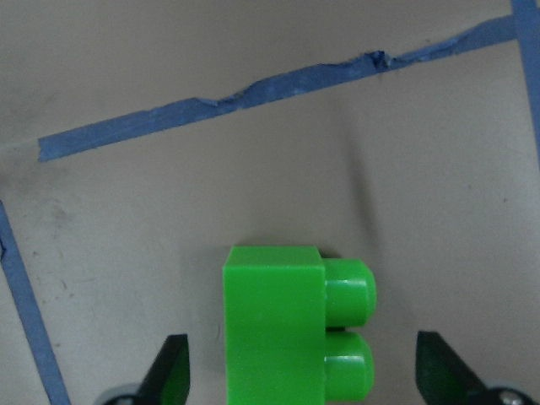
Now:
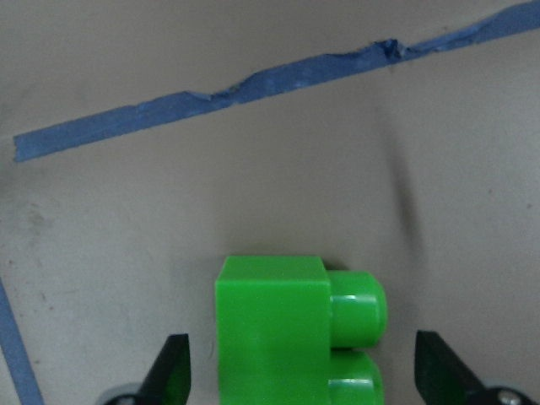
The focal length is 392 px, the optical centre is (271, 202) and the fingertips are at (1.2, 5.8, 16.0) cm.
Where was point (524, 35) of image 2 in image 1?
[497, 47]
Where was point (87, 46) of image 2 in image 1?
[105, 58]
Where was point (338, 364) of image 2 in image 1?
[333, 343]
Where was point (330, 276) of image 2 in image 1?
[325, 262]
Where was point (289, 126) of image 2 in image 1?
[288, 128]
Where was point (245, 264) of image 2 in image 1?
[248, 253]
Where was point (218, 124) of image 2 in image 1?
[224, 127]
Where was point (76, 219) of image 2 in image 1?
[94, 214]
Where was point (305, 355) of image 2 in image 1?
[303, 333]
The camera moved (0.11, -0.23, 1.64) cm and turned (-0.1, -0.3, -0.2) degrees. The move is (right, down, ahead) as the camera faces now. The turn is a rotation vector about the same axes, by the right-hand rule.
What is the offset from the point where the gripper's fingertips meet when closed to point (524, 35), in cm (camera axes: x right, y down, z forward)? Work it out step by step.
Match in image 1: (497, 47)
Lens distortion: small
Corrected for the turn = (497, 47) rotated by (0.1, 0.3, 0.2) degrees = (500, 47)
Parallax in x = 500 − 524 = -24 px
Pixels from centre = 500 − 271 = 229 px
Depth = (focal length × move right − pixels from centre × move ahead) / parallax = (392 × 0.11 − 229 × 1.64) / (-24) = (43.12 − 375.56) / (-24) = -332.44 / (-24) = 13.9 cm
Right of the camera = (x − centre x) × depth / focal length = (524 − 271) × 13.9 / 392 = 9.0 cm
Down from the camera = (y − centre y) × depth / focal length = (35 − 202) × 13.9 / 392 = -5.9 cm
From the fingertips = (right, down, depth) − fingertips = (9.0, -5.9, 13.9) − (1.2, 5.8, 16.0) = (7.8, -11.7, -2.1) cm
If I closed now, would that point be between the fingertips? no
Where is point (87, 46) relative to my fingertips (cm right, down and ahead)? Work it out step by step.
Match in image 1: (105, 58)
Lens distortion: small
Corrected for the turn = (105, 58) rotated by (0.1, 0.3, 0.2) degrees = (108, 57)
Parallax in x = 108 − 87 = 21 px
Pixels from centre = 108 − 271 = -163 px
Depth = (focal length × move right − pixels from centre × move ahead) / parallax = (392 × 0.11 − (-163) × 1.64) / 21 = (43.12 − (-267.32)) / 21 = 310.44 / 21 = 14.8 cm
Right of the camera = (x − centre x) × depth / focal length = (87 − 271) × 14.8 / 392 = -6.9 cm
Down from the camera = (y − centre y) × depth / focal length = (46 − 202) × 14.8 / 392 = -5.9 cm
From the fingertips = (right, down, depth) − fingertips = (-6.9, -5.9, 14.8) − (1.2, 5.8, 16.0) = (-8.1, -11.7, -1.2) cm
If I closed now, would that point be between the fingertips? no
